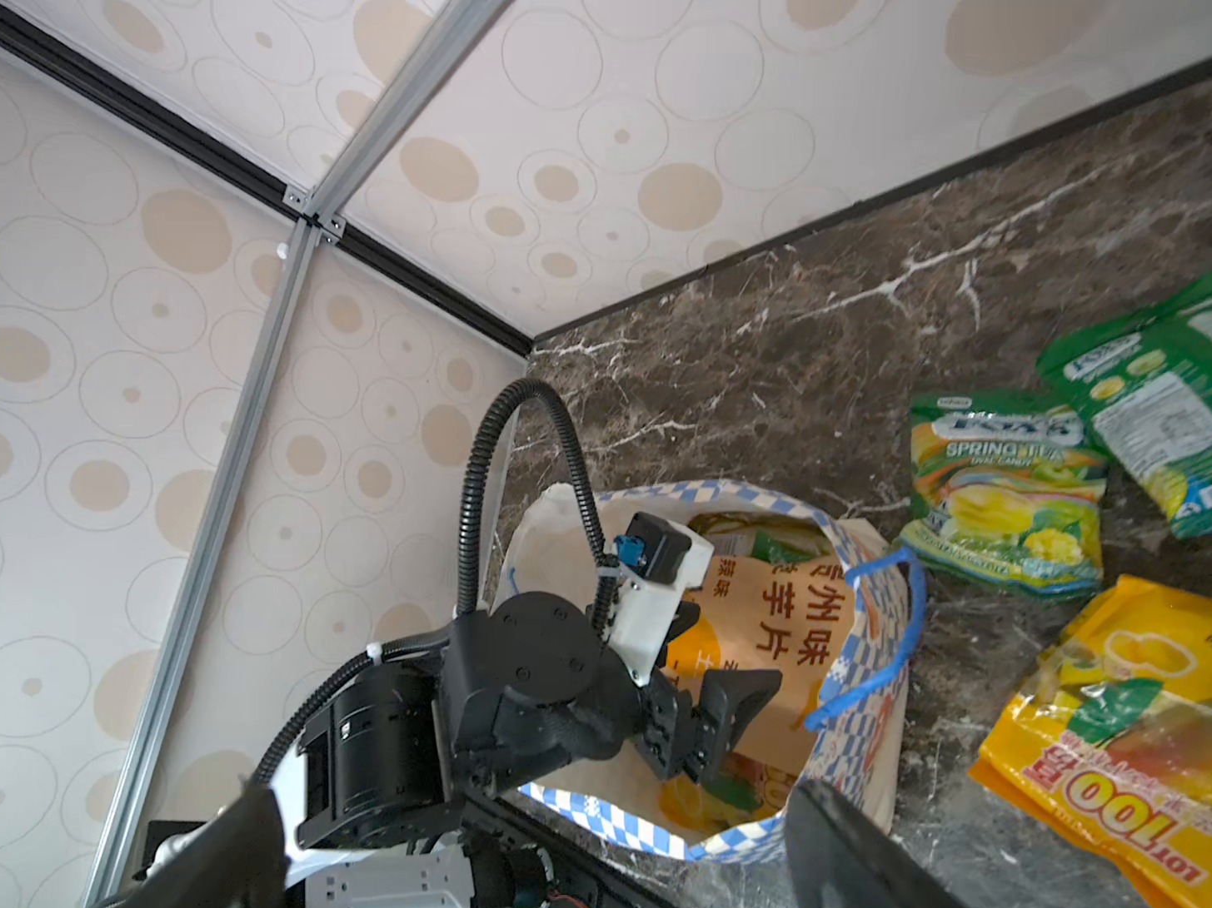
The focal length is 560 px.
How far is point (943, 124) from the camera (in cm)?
55.0
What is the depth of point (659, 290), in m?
0.837
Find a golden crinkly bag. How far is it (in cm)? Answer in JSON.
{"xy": [1164, 740], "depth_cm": 32.0}
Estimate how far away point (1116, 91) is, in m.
0.483
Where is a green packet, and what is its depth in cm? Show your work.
Location: (1008, 469)
Edges: (999, 584), (1011, 391)
Size in pixels = √((1011 - 999)² + (584 - 391)²) = 193 px
True size ≈ 15.2 cm
Depth = focal length × true size / size in pixels = 560 × 15.2 / 193 = 44.1 cm
